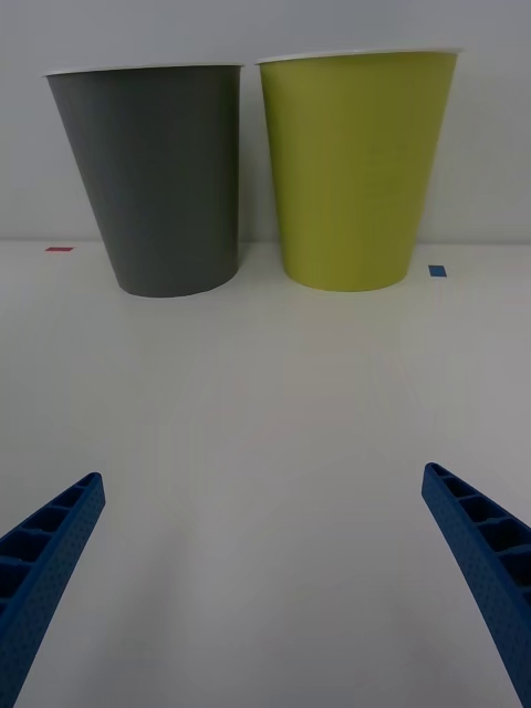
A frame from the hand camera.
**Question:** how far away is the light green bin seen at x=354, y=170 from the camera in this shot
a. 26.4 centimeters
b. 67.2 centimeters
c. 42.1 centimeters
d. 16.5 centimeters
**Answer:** c. 42.1 centimeters

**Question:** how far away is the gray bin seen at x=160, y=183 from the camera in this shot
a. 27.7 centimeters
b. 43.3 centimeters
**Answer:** b. 43.3 centimeters

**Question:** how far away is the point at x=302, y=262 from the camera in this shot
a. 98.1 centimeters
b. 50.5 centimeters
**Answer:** b. 50.5 centimeters

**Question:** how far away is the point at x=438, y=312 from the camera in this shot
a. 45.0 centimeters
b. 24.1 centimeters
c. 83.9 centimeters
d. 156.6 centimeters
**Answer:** a. 45.0 centimeters

